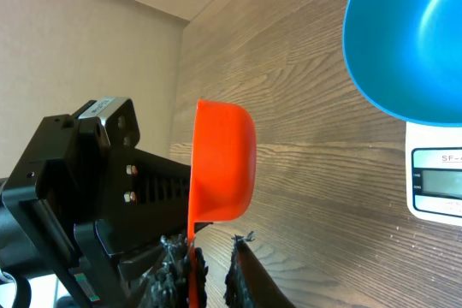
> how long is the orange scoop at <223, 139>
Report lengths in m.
About 0.06 m, I think.
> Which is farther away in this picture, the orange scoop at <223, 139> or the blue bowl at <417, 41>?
Farther: the blue bowl
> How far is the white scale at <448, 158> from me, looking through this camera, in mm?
Somewhere near 222 mm.
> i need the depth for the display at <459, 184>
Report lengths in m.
The depth is 0.22 m.
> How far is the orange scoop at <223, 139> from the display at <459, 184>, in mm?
Somewhere around 213 mm.
